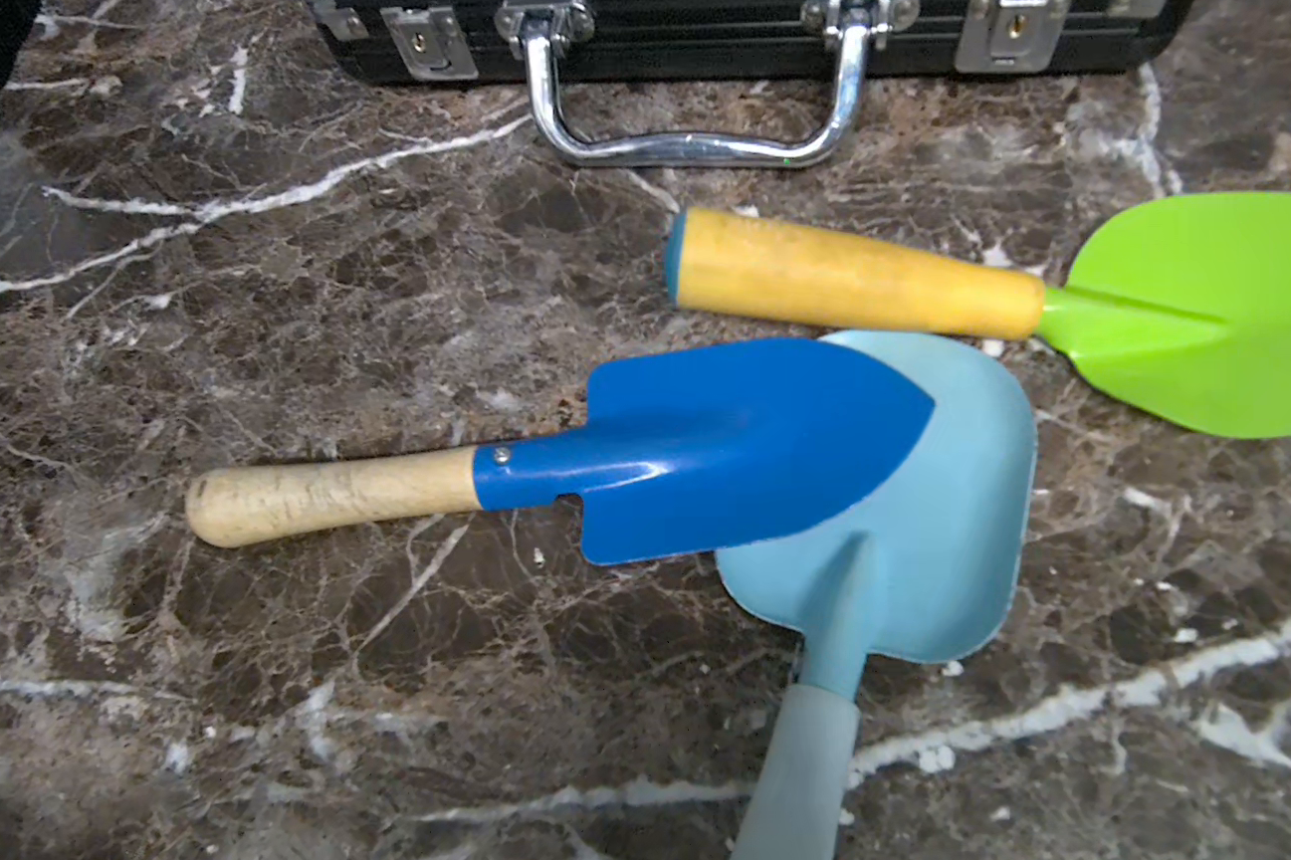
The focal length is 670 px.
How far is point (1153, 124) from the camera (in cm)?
21.1
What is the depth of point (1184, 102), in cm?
21.2
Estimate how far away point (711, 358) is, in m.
0.191
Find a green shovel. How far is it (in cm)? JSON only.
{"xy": [1263, 314], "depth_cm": 18.2}
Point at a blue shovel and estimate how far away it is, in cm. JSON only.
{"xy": [732, 443], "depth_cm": 17.8}
